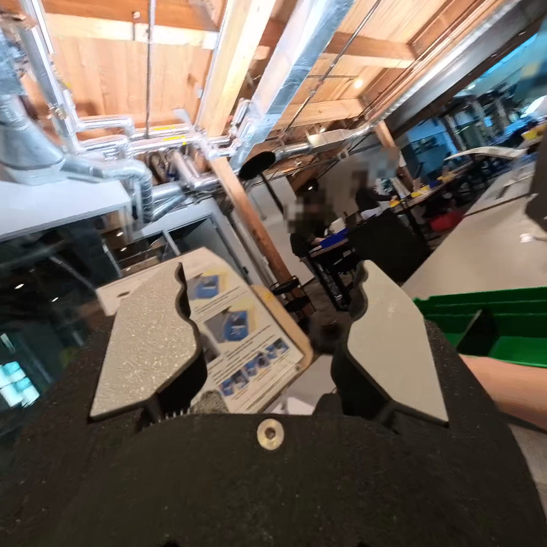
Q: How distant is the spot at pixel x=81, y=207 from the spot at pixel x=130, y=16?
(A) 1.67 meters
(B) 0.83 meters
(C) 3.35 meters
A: (A) 1.67 meters
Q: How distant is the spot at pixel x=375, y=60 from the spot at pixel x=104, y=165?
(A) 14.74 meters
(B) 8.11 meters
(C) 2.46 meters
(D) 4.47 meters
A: (D) 4.47 meters
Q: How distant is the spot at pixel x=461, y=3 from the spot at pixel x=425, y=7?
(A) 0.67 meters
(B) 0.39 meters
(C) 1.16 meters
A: (A) 0.67 meters
